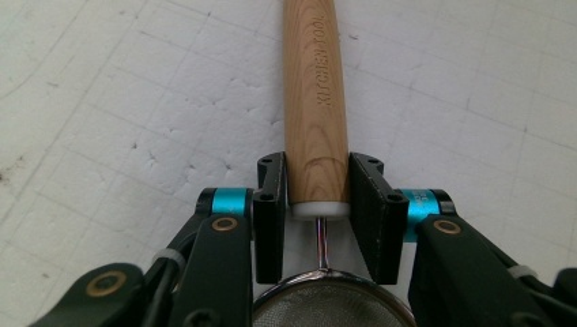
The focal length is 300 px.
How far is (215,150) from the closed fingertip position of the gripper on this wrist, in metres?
0.04

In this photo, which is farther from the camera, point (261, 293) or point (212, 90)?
point (212, 90)

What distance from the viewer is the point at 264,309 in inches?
3.33

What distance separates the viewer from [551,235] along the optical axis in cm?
10.9

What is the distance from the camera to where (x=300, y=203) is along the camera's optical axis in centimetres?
8.5

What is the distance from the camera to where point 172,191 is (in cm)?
11.3

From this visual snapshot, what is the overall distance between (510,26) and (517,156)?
0.06 meters

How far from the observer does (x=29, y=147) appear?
0.12 m

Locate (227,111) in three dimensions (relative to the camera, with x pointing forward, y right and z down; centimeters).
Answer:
(12.2, -2.5, -2.2)

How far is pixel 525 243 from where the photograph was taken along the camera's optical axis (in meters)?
0.11

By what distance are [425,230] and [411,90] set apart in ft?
0.26

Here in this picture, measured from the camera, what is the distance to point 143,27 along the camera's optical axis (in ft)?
0.43

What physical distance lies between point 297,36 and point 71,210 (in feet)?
0.35

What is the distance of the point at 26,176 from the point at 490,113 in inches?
7.41

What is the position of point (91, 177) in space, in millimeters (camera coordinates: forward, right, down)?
(115, -77, 6)

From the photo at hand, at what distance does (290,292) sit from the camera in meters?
0.09

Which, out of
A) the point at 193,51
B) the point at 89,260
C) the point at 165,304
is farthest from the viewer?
the point at 193,51

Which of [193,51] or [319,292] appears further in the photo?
[193,51]

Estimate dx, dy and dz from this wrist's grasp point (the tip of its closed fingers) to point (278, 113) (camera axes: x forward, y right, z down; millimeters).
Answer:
(8, -14, -28)

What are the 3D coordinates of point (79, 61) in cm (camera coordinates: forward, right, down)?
(12.8, -9.1, -4.4)

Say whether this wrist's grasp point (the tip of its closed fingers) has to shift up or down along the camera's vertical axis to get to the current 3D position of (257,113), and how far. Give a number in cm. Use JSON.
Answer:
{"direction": "up", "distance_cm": 2.8}

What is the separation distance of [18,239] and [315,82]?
12.2 cm

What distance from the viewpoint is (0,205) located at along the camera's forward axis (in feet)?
0.37

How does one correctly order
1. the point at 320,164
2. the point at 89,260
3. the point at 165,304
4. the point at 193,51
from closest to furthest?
the point at 165,304 → the point at 320,164 → the point at 89,260 → the point at 193,51

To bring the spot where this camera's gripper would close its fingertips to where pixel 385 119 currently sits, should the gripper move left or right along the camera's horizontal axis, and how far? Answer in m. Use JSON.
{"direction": "right", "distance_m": 0.030}
